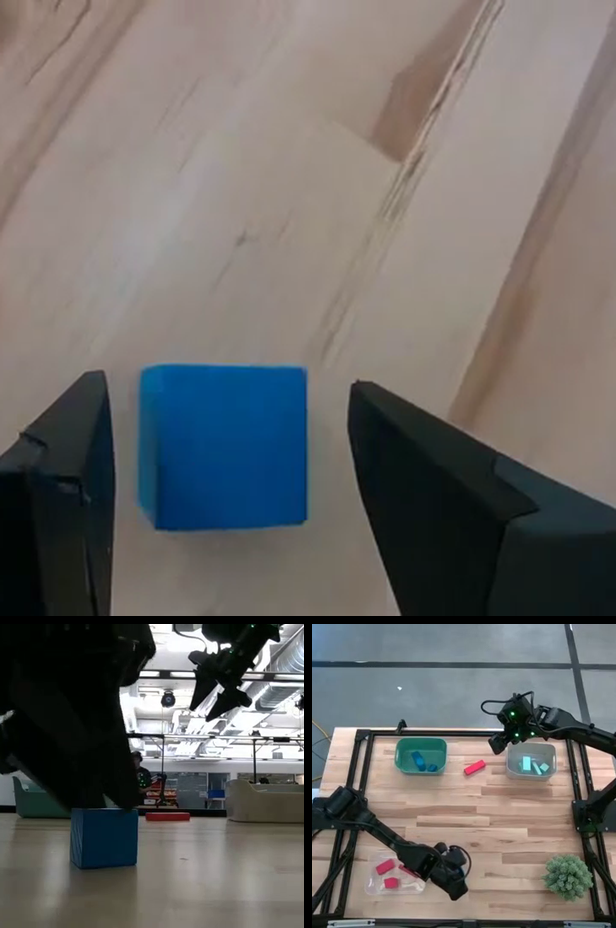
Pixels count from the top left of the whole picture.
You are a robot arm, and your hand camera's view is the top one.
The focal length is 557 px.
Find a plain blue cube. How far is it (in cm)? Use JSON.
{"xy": [222, 447], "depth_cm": 11.0}
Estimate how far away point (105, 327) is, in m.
0.131
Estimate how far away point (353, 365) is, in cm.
14.7
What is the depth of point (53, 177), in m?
0.133
